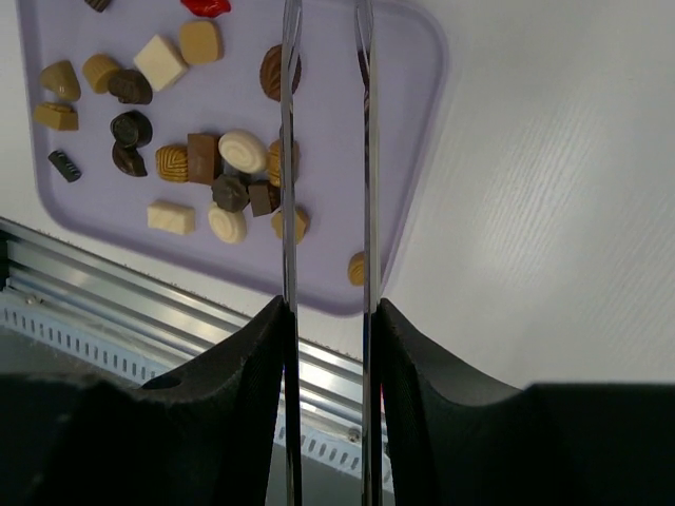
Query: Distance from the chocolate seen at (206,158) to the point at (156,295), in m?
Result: 0.15 meters
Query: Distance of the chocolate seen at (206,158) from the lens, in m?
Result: 0.30 meters
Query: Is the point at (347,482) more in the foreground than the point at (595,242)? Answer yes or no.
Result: no
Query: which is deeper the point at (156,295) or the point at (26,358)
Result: the point at (26,358)
